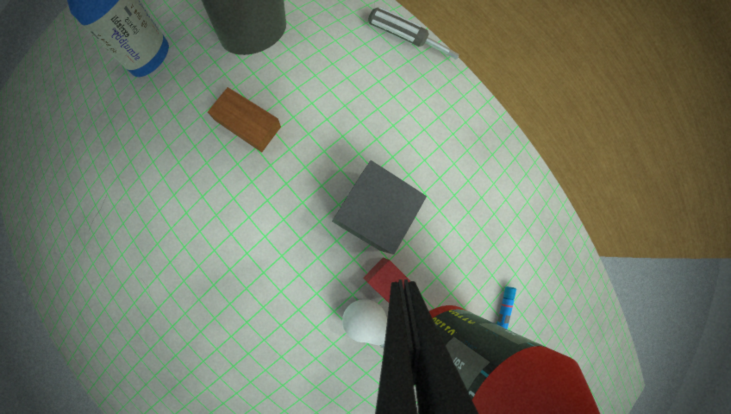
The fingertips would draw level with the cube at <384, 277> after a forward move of 8.4 cm.
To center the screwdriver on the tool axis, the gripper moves 1.9 cm right and 14.2 cm up.
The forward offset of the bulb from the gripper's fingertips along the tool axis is 6.2 cm.
